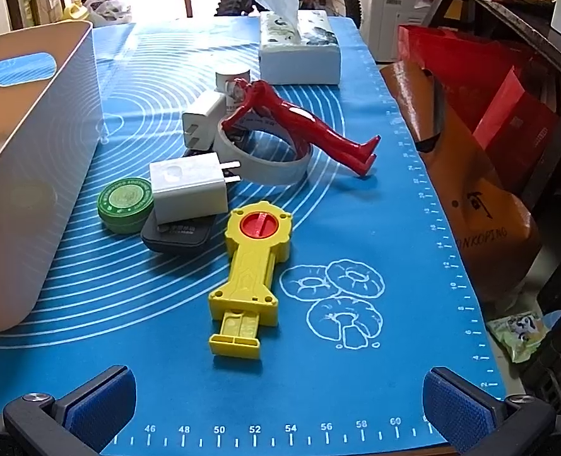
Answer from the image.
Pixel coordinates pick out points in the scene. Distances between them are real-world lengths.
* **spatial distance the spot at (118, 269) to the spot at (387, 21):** 151.7 centimetres
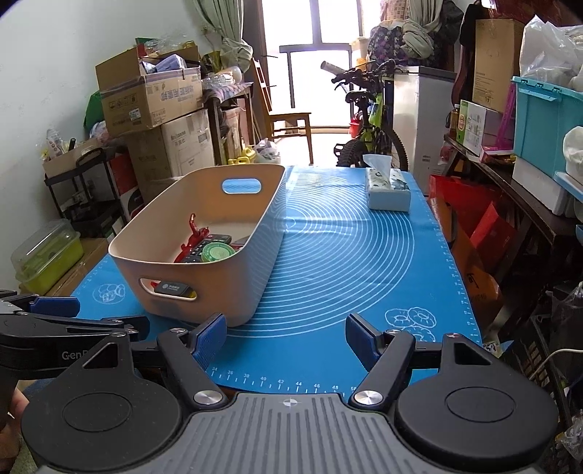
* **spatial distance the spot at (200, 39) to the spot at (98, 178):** 140.9 centimetres
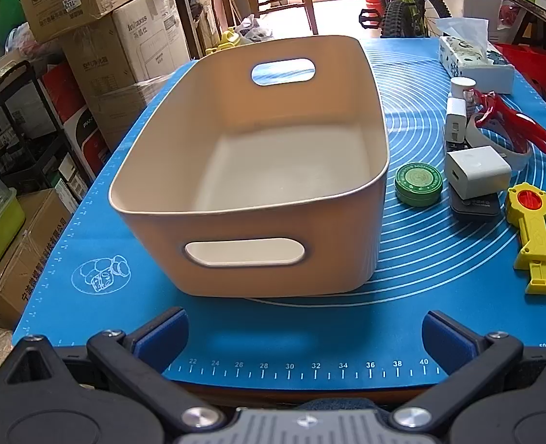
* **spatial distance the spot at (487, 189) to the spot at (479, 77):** 26.8 centimetres
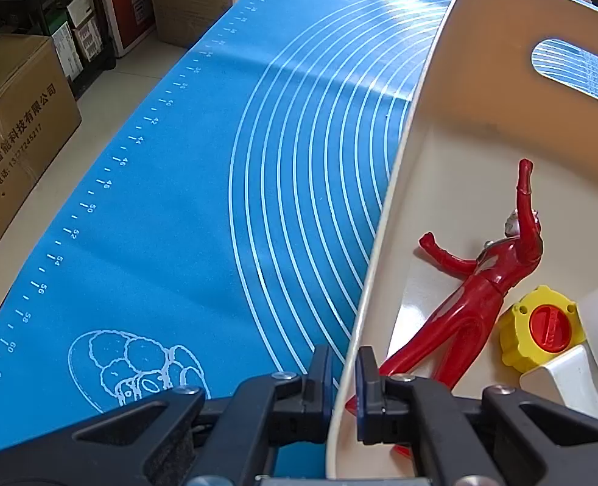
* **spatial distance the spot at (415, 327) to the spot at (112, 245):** 17.8 centimetres
